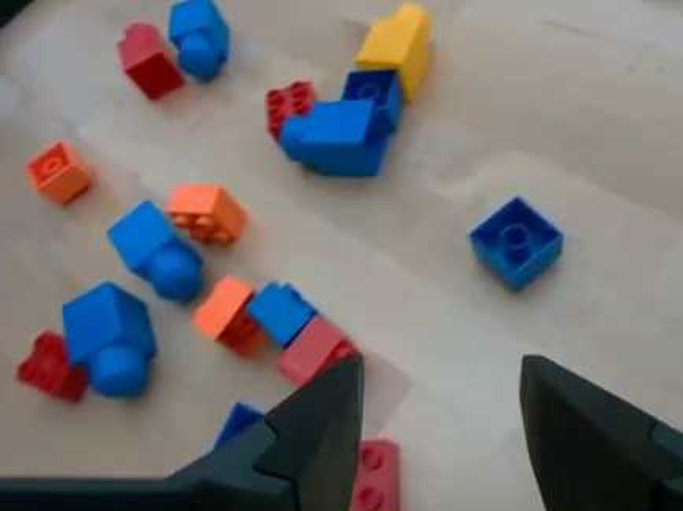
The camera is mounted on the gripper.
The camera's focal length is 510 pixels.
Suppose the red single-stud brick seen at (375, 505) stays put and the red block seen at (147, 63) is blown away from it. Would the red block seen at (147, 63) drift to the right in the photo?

no

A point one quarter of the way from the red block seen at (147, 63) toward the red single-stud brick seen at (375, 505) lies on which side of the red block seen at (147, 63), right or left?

right

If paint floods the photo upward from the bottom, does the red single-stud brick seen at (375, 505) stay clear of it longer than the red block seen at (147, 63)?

no

